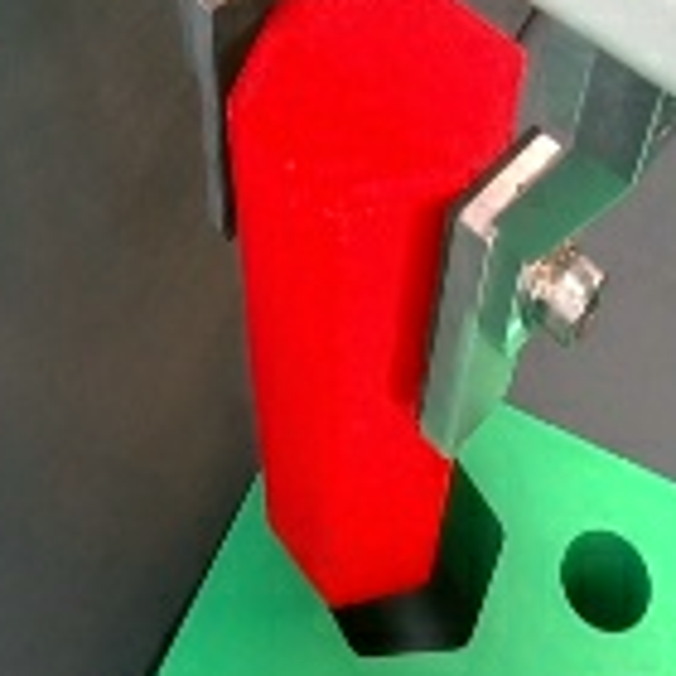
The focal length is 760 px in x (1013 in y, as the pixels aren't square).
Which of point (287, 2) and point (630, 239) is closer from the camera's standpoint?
point (287, 2)

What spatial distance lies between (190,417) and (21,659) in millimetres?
77

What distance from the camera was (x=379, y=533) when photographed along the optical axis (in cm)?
17.0

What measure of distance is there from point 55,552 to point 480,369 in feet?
0.470

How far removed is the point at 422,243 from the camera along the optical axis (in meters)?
0.128

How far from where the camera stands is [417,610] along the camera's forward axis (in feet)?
0.788

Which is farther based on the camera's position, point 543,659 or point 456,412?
point 543,659

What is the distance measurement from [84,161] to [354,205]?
0.147 meters

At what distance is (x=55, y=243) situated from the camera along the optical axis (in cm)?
22.8

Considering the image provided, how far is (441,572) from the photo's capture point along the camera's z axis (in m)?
0.247

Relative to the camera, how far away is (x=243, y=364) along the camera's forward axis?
0.265m

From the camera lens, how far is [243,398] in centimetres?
26.3

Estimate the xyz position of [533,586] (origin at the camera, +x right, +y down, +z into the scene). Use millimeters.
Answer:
(50, 48, 192)

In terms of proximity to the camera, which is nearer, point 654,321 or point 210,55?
point 210,55

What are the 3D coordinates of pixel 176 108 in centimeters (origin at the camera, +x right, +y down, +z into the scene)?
(-5.5, -5.8, 26.0)

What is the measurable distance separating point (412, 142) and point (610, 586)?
0.130 metres

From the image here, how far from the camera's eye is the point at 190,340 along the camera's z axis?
0.830 ft

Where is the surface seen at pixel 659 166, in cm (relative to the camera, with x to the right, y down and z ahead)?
(13.8, -5.5, 34.0)

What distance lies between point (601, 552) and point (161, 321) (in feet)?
0.472

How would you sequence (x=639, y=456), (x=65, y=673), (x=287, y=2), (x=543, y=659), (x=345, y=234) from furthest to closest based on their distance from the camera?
1. (x=639, y=456)
2. (x=65, y=673)
3. (x=543, y=659)
4. (x=287, y=2)
5. (x=345, y=234)

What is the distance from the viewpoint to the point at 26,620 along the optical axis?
0.684 ft

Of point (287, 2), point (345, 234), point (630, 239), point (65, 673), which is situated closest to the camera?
point (345, 234)

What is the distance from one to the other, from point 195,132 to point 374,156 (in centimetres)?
15.5
